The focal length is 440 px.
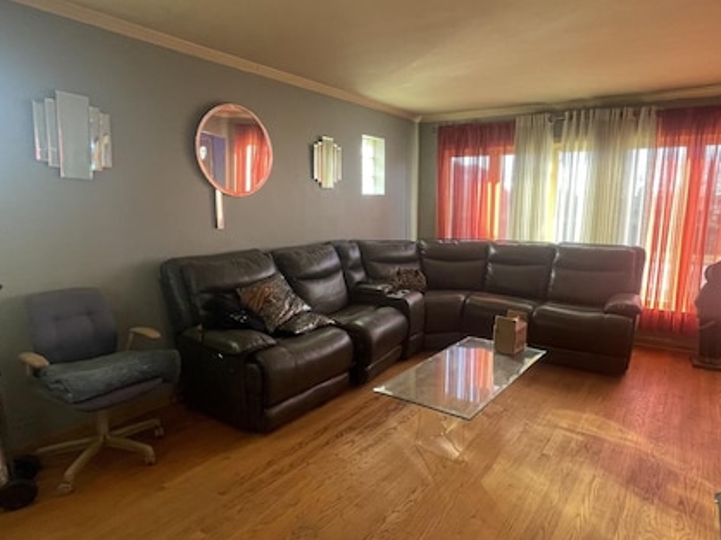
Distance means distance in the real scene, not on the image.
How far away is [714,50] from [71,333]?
4153mm

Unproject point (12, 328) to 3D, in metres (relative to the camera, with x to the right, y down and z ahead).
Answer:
(-1.75, 0.31, 2.51)

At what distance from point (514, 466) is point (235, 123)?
9.70ft

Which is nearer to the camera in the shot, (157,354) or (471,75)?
(157,354)

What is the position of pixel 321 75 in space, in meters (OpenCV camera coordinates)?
(-0.27, -1.55, 3.61)

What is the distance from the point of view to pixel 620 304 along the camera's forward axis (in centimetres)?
320

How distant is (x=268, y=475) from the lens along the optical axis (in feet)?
7.23

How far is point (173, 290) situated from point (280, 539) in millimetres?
1702

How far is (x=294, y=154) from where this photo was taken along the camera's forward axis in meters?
3.86

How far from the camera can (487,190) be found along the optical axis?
470 cm

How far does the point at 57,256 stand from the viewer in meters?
2.64

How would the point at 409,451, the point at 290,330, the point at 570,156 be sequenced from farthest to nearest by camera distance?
the point at 570,156 > the point at 290,330 > the point at 409,451

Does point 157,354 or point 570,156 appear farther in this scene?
point 570,156

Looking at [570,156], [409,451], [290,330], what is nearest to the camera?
[409,451]

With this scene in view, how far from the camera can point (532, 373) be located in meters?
3.31

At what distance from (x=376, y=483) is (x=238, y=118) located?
2.70 metres

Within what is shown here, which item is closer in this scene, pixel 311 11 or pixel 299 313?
pixel 311 11

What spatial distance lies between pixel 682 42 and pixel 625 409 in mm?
2322

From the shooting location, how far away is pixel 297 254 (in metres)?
3.59

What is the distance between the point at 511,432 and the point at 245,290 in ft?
6.24

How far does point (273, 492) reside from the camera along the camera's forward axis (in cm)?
206

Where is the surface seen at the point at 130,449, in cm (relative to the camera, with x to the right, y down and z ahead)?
(-116, 93, 241)

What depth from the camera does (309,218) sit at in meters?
4.07
